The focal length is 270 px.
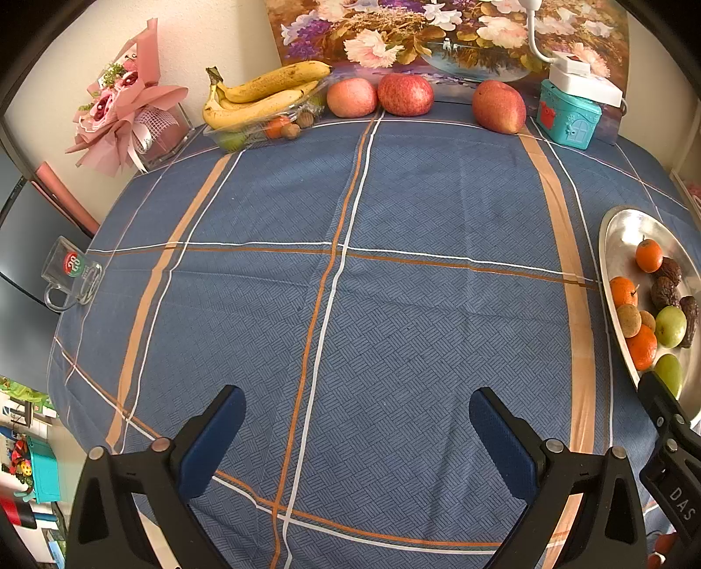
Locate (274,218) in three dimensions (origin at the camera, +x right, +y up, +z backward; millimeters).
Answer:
(-82, 91, -256)

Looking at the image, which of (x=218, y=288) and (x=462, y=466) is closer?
(x=462, y=466)

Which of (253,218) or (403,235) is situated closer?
(403,235)

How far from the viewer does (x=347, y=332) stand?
19.3cm

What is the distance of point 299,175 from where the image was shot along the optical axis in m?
0.279

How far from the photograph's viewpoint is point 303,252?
22.9cm

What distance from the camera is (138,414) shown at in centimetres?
19.3

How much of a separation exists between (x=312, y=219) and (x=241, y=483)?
23.5 centimetres

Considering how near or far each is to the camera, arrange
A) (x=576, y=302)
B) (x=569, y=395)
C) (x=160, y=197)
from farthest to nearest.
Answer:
(x=160, y=197) → (x=576, y=302) → (x=569, y=395)

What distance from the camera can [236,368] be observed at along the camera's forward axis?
197 mm

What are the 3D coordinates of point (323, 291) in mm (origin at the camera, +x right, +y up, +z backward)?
(-24, 12, -210)

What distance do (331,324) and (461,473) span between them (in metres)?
0.141

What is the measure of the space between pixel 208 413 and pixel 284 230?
200mm

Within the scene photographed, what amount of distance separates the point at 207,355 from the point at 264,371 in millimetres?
62

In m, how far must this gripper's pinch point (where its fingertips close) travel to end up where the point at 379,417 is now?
0.054

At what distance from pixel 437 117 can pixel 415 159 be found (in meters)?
0.121

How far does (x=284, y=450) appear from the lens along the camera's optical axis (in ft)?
0.541

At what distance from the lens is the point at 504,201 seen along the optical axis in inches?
8.44

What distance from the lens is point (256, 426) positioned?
175mm

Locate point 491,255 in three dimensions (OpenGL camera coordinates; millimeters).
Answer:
(111, 42, -197)

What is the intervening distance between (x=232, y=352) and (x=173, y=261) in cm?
16.0

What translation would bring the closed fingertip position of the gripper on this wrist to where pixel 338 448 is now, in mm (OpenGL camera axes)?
(-10, -59, -30)

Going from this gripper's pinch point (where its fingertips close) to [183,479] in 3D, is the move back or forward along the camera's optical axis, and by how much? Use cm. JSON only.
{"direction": "back", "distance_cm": 7.7}

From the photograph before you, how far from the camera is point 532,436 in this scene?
0.066 metres

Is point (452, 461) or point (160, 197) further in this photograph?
point (160, 197)

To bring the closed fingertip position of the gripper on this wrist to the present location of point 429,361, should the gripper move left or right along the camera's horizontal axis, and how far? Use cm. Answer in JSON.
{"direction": "right", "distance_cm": 5.1}

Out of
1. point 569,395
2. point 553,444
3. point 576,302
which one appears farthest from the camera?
point 576,302
